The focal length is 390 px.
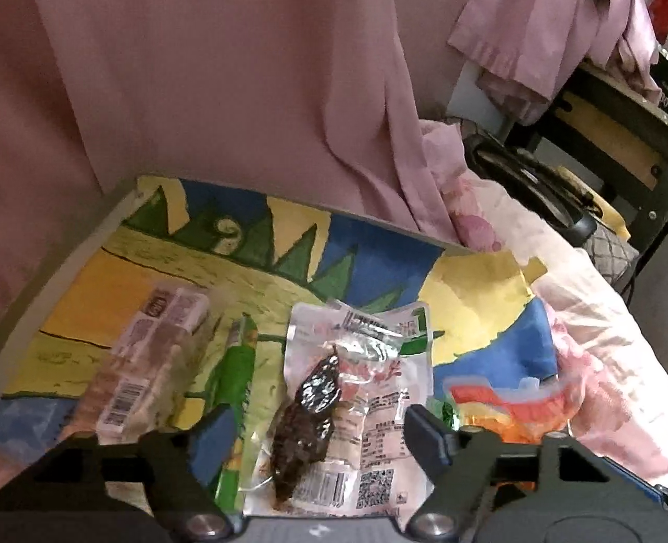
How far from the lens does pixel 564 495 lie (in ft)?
0.187

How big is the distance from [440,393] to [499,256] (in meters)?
0.141

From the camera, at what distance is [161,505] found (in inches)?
2.33

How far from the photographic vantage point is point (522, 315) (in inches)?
11.24

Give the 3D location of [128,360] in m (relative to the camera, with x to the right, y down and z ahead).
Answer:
(-0.098, 0.040, 0.163)

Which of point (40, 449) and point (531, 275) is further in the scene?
point (531, 275)

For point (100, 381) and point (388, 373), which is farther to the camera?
point (388, 373)

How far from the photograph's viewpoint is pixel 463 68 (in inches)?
21.25

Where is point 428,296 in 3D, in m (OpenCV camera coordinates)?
(0.077, 0.020, 0.309)

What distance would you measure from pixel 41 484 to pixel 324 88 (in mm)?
338

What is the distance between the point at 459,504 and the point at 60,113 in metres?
0.352

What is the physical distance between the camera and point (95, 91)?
0.787 ft

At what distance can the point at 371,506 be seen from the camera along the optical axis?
0.537 ft

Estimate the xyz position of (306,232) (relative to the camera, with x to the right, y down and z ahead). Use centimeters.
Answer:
(-2.2, -3.2, 31.4)

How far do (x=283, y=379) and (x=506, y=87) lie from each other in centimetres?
58.8

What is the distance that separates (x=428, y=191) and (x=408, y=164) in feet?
0.107

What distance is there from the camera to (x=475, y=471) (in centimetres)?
7.4

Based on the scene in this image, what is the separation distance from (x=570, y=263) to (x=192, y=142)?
1.203ft

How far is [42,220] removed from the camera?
0.259 meters

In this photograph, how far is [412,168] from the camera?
14.53 inches

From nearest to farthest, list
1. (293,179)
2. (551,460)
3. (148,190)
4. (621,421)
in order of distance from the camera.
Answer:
(551,460), (621,421), (148,190), (293,179)

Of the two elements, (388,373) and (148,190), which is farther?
(148,190)

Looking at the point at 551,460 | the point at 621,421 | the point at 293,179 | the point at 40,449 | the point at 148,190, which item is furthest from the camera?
the point at 293,179
